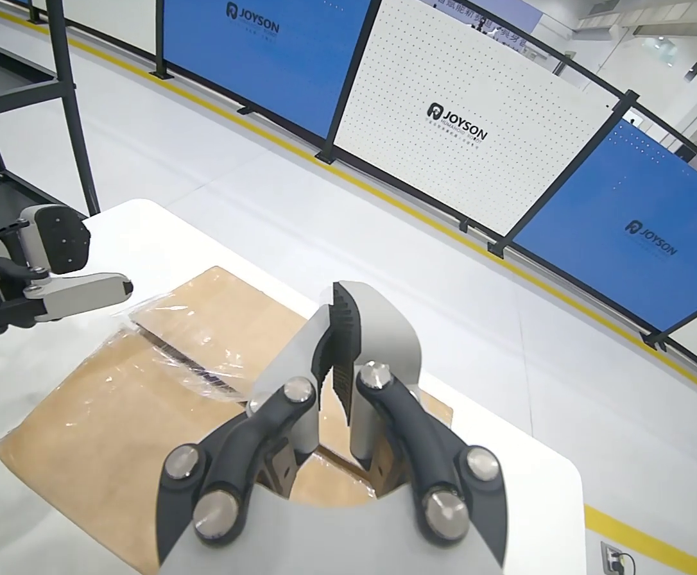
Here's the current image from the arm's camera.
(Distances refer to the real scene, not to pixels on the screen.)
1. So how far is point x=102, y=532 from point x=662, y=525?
7.1 feet
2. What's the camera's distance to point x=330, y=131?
7.5 feet
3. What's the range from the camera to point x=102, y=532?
0.6 feet
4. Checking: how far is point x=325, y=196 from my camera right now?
6.5 feet
